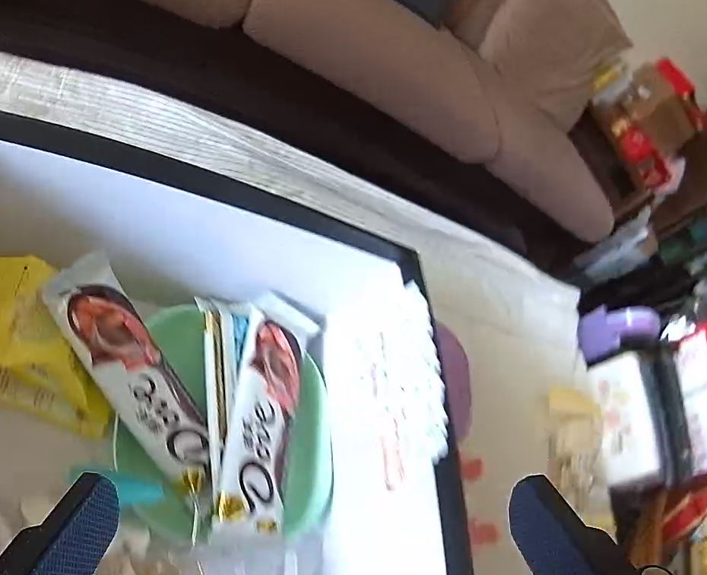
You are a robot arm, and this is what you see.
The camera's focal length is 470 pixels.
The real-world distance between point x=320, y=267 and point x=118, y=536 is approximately 6.7 in.
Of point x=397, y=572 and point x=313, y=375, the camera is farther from point x=313, y=375.
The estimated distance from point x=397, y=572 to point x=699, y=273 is 134.1 in.
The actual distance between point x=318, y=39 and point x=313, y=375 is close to 27.6 in.
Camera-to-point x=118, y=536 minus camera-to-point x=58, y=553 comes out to 3.9 in.
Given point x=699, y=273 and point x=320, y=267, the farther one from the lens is point x=699, y=273.
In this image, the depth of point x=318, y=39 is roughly 30.2 in.
